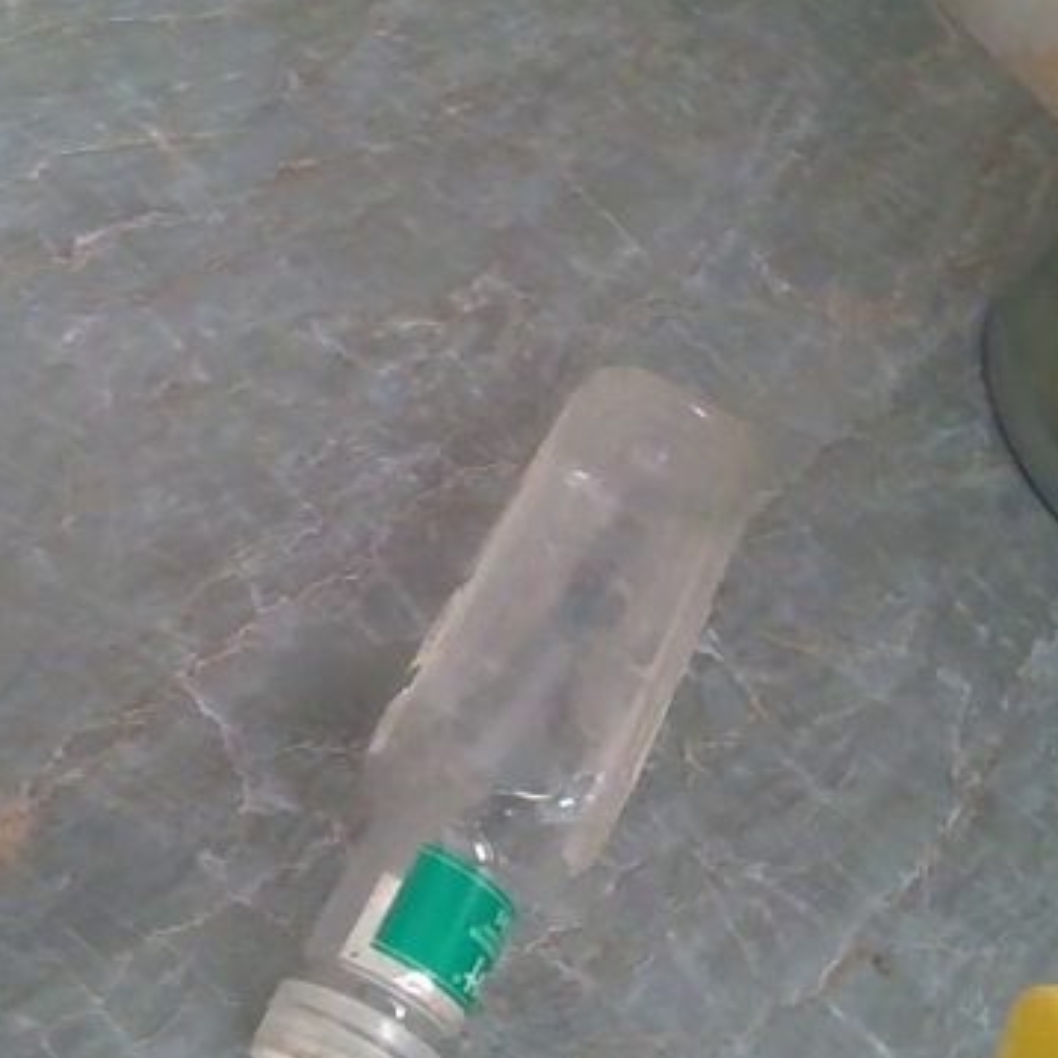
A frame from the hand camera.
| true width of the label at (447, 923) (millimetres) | 27 |
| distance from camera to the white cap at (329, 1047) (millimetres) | 243 |
